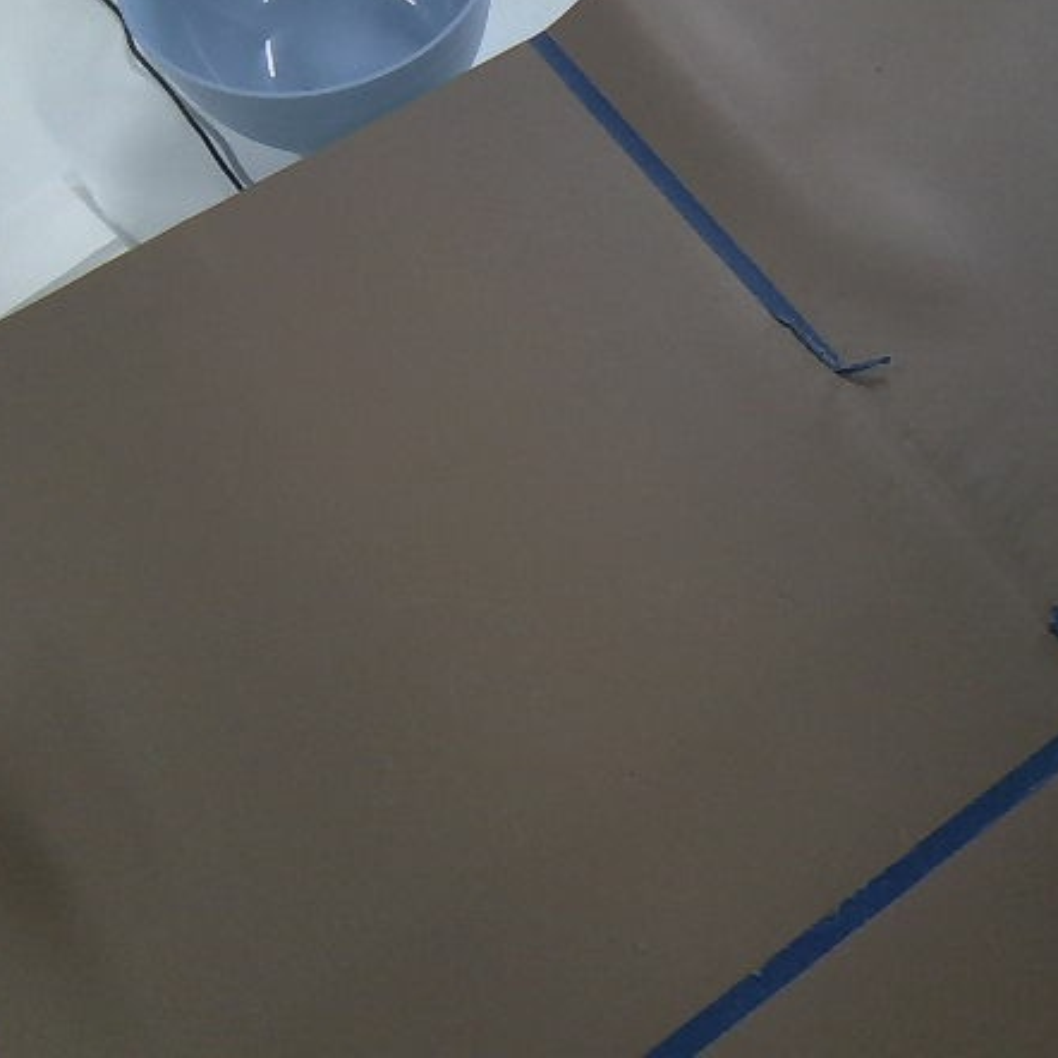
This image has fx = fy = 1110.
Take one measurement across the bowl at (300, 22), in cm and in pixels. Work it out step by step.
Physical size ≈ 17.4 cm
Opposite edges: (130, 31), (482, 31)
Apparent size = 482 − 130 = 352 px
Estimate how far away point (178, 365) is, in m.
0.47
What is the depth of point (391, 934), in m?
0.38
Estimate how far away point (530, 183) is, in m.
0.51
